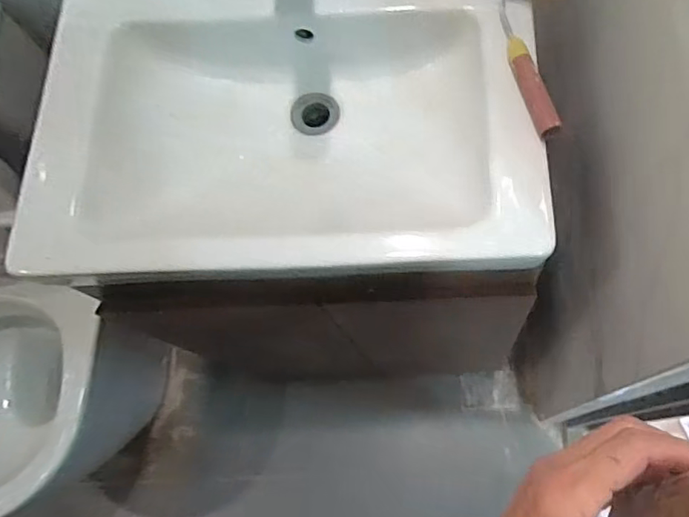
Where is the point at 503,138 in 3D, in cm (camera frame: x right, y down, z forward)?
(17.8, -13.2, 60.6)

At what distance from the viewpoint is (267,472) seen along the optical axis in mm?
1443

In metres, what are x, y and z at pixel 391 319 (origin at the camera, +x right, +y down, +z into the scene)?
(0.125, 0.147, 1.389)

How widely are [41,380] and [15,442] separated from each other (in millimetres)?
135

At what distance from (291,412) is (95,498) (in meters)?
0.459

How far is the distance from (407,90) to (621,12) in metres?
0.303

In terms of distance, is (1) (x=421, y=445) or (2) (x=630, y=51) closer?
(2) (x=630, y=51)

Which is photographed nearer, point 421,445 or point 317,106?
point 317,106

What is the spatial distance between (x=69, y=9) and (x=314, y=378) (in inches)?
36.45

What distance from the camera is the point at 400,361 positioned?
1.414 m

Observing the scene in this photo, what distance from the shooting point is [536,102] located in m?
0.584

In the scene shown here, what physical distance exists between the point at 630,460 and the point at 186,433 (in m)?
1.425

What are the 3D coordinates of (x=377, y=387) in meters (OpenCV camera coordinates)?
(0.095, 0.320, 1.431)

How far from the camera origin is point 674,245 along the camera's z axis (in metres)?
0.599

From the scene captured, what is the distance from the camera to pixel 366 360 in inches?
55.66

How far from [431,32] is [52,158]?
459 mm

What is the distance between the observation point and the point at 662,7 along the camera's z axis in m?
0.659

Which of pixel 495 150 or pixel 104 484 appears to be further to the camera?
pixel 104 484

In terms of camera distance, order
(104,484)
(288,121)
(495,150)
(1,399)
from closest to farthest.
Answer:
(495,150) < (288,121) < (1,399) < (104,484)

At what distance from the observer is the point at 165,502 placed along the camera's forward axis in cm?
153.5

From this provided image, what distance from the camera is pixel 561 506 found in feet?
0.786

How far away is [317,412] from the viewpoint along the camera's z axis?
1445 mm

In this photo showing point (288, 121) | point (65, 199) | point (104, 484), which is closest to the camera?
point (65, 199)
